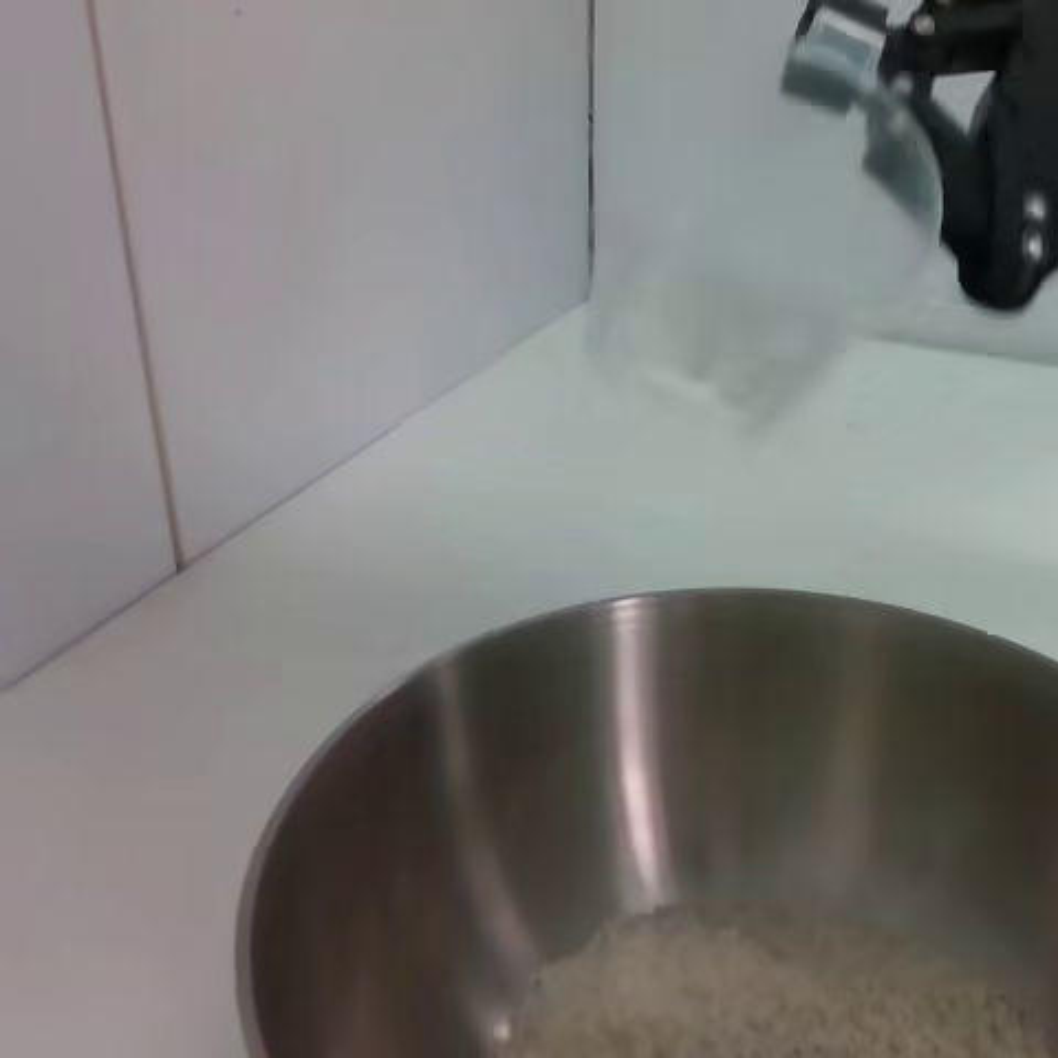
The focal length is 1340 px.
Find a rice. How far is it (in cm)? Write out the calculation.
Pixel: (770, 1003)
Edge pixels: (536, 986), (986, 986)
Size in the image = 986 - 536 = 450 px
Physical size ~ 12.1 cm
Depth = focal length * physical size / size in the image = 1340 * 12.1 / 450 = 36.0 cm
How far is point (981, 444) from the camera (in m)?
0.700
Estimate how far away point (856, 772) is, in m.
0.392
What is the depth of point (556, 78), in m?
0.783
